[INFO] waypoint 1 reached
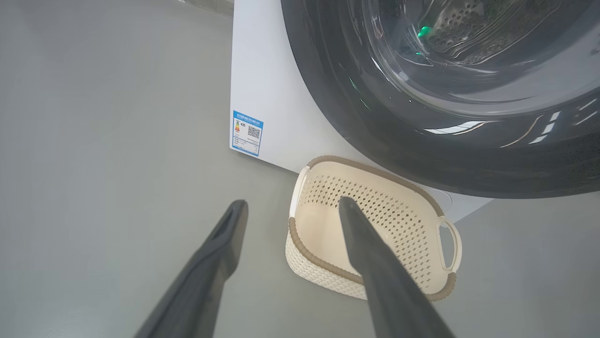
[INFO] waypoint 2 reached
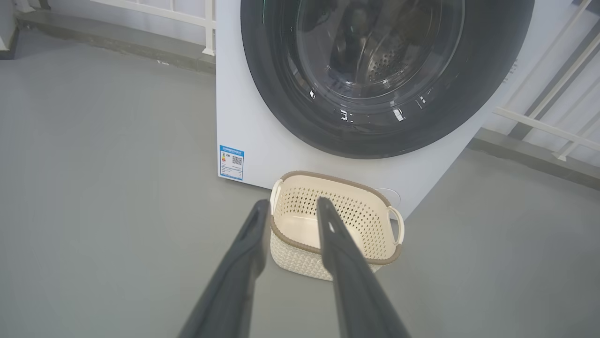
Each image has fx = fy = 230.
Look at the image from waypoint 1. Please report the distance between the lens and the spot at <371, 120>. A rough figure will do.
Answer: Somewhere near 336 mm.
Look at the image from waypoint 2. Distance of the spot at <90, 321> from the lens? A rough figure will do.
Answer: Depth: 340 mm.
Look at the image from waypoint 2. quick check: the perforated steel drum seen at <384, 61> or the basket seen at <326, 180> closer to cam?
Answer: The perforated steel drum is in front.
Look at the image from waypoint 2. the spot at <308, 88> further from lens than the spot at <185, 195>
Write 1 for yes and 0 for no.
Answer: 0
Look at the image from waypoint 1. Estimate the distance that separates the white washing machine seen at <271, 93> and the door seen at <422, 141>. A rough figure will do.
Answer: They're about 251 mm apart.
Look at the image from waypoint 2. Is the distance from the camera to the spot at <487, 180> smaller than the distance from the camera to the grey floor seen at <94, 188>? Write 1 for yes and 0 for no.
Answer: 0
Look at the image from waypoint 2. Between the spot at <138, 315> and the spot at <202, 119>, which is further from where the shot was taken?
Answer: I'd go with the spot at <202, 119>.
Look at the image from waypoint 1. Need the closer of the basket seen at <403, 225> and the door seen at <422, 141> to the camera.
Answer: It's the door.
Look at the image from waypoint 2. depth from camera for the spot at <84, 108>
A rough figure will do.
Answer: 755 mm.
